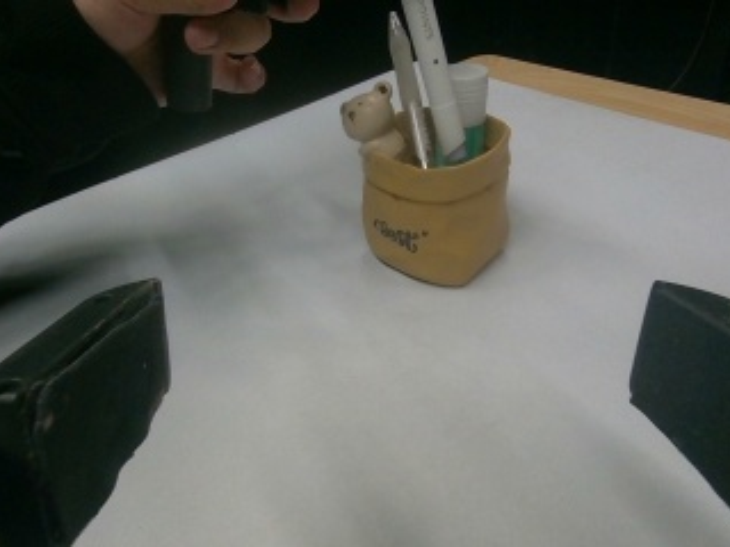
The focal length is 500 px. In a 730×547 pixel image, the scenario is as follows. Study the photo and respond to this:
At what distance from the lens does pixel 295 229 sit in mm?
355

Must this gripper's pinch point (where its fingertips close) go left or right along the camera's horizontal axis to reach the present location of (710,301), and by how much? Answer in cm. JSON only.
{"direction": "right", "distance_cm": 4.9}

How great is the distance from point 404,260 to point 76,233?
0.949 ft

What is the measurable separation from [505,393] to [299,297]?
13.0cm

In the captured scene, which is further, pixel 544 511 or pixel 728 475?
pixel 544 511

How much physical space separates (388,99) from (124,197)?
30.0 cm

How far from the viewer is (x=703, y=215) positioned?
29.5 centimetres

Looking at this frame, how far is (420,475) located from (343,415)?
0.147 ft

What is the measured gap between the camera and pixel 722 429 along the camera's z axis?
0.239 ft

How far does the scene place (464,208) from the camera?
9.73 inches

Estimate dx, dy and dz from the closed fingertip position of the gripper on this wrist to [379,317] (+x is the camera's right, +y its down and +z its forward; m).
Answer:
(0.003, 0.018, 0.159)

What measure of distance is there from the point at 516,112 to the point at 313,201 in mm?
204

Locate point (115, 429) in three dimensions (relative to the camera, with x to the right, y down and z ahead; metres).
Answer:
(-0.036, 0.022, 0.069)

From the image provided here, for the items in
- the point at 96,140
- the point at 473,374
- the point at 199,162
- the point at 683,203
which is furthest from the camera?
the point at 199,162

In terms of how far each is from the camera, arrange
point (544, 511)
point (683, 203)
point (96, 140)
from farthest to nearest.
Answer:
point (683, 203) → point (96, 140) → point (544, 511)

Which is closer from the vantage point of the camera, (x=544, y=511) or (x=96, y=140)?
(x=544, y=511)

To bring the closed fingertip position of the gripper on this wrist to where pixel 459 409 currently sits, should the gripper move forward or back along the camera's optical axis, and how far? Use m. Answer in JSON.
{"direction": "forward", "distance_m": 0.107}

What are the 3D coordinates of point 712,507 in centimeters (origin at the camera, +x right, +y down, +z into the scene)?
(12.0, 8.1, 17.5)

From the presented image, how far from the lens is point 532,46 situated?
1.502 metres

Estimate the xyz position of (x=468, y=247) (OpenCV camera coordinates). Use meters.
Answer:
(0.054, -0.014, 0.263)

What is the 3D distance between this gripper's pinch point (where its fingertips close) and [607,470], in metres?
0.135

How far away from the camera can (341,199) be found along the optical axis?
0.376 meters

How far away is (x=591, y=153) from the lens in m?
0.370

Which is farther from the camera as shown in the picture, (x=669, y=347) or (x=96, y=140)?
(x=96, y=140)

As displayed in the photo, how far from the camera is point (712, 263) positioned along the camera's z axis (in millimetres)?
264

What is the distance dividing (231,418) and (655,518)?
176 mm

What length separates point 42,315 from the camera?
0.322 m
